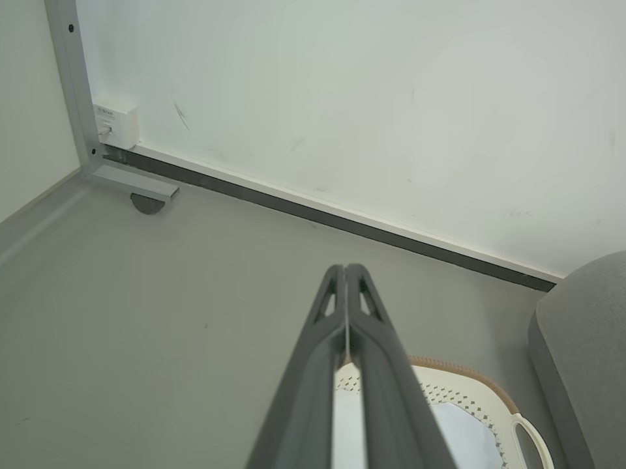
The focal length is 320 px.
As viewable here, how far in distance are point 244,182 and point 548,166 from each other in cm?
71.2

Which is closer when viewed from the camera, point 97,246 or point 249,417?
point 249,417

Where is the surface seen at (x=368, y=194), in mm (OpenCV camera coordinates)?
(141, -101, 796)

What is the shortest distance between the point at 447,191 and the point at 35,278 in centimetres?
84.3

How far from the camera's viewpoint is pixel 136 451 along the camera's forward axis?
41.9 cm

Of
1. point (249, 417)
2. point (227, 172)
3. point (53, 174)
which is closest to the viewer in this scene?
point (249, 417)

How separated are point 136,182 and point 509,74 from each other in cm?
78.0

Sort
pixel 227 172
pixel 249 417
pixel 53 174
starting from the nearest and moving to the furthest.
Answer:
pixel 249 417 → pixel 53 174 → pixel 227 172

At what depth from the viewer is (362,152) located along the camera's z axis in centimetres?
73.2

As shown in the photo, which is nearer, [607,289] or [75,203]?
[607,289]

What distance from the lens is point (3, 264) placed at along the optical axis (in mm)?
572

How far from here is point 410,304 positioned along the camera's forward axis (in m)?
0.732

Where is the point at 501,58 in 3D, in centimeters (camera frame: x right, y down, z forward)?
(35.2, -33.0, 57.0)

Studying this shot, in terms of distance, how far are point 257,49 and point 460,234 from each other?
0.644 m

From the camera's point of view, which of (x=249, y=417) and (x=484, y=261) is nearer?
(x=249, y=417)

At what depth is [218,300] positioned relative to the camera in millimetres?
622

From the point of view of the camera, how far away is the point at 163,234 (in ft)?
2.339

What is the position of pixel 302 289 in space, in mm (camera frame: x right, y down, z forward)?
(-22, 119, 690)

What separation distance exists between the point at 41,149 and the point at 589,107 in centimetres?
101.9

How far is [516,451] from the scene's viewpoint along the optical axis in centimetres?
39.0

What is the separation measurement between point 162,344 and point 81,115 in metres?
0.448

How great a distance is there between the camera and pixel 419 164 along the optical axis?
0.725 m

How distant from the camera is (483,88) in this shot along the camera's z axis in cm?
60.6
